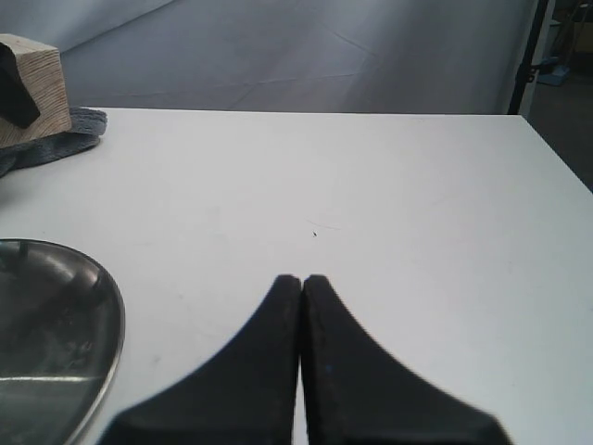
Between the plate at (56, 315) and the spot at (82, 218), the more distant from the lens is the spot at (82, 218).
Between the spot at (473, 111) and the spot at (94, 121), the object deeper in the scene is the spot at (473, 111).
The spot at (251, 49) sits 95.0 cm from the camera.
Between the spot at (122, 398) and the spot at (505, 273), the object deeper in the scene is the spot at (505, 273).
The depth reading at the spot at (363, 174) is 52.6 cm.
